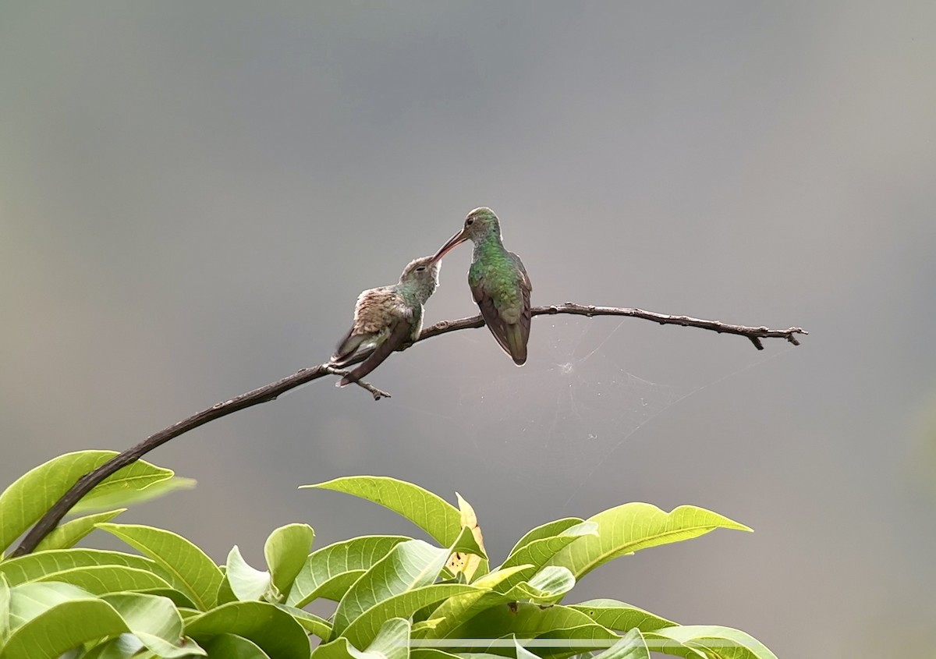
nearer to lens (pixel (738, 252) / the bare branch at (376, 392)): The bare branch at (376, 392).
the green leaf at (637, 533) z distance from camera: 547 millimeters.
depth to pixel (33, 535): 557 millimeters.
pixel (425, 278) observed depth: 669 millimeters.
pixel (683, 260) range from camera: 877 millimeters.
